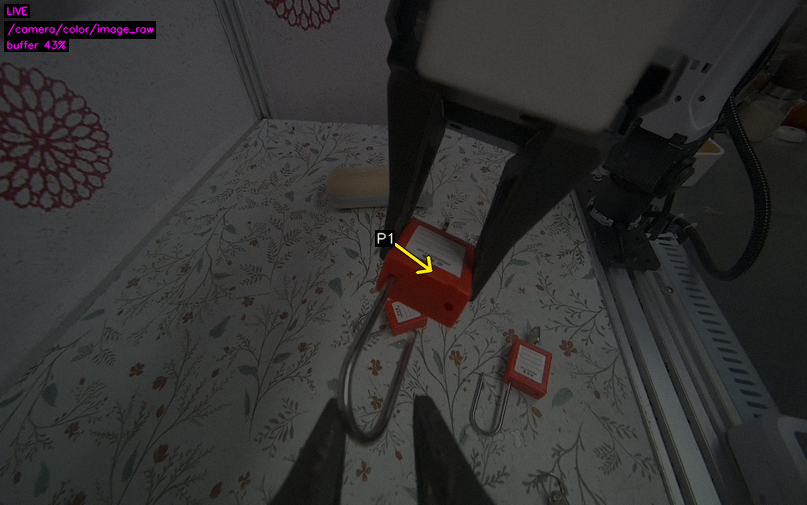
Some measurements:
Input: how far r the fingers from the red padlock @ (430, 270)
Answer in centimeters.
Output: 5.4 cm.
